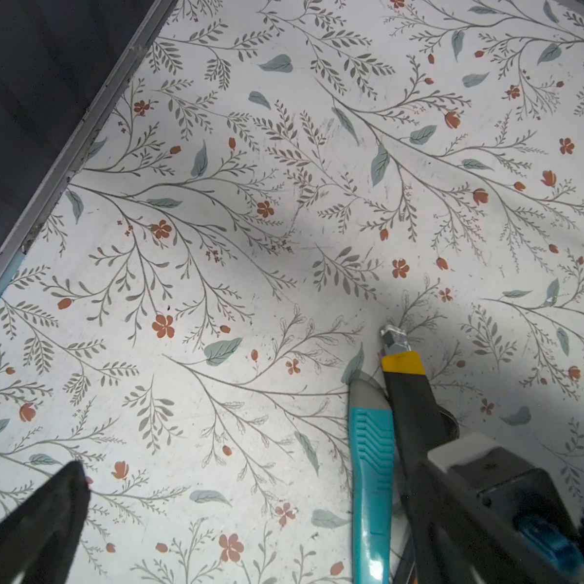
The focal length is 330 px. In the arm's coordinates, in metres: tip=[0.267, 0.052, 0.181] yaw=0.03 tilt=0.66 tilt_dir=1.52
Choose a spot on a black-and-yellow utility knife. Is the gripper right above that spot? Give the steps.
Black-and-yellow utility knife: pixel (406, 399)
Spot straight below the gripper: (229, 405)
Gap right in the picture ≈ 0.134 m
Gap up in the picture ≈ 0.004 m
Picture right, in the arm's axes = (cos(yaw), sin(yaw)) = (cos(0.03), sin(0.03)) = (1.000, 0.030)
Picture up, in the arm's axes = (-sin(yaw), cos(yaw)) = (-0.030, 1.000)
Move = gap right × picture right + gap up × picture up = 0.134 × (1.000, 0.030) + 0.004 × (-0.030, 1.000) = (0.134, 0.008) m
New position = tip + move = (0.267, 0.052) + (0.134, 0.008) = (0.401, 0.060) m
Distance to move = √(0.134² + 0.008²) = 0.134 m
Lined up (within 0.02 m)? 0.134 ≥ 0.02, so no
